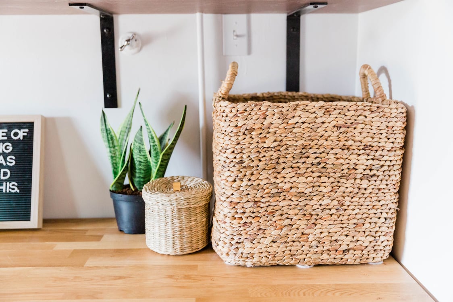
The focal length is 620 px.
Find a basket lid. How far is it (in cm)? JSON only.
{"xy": [179, 197], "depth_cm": 147.8}
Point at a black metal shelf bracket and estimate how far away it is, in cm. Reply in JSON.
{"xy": [105, 52], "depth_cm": 168.4}
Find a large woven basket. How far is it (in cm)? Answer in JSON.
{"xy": [306, 174], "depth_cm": 141.6}
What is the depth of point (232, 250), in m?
1.450
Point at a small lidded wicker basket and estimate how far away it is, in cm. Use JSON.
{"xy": [176, 215], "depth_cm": 148.7}
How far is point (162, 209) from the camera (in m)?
1.484
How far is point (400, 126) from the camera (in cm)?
141.2
